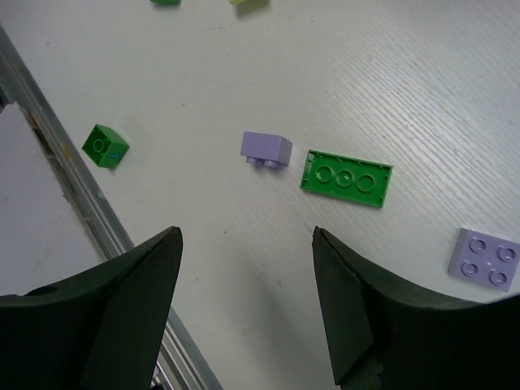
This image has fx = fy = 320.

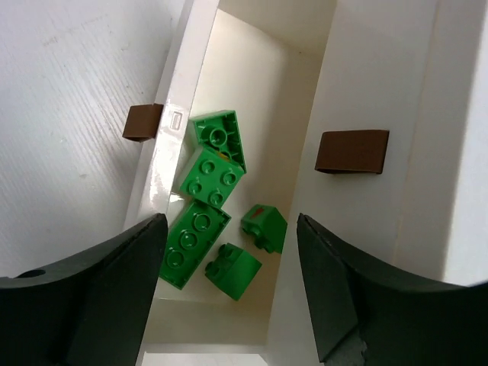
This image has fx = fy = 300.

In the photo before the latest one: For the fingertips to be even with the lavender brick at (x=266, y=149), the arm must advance 10.1 cm.
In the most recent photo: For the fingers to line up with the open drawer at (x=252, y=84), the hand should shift 1.2 cm right.
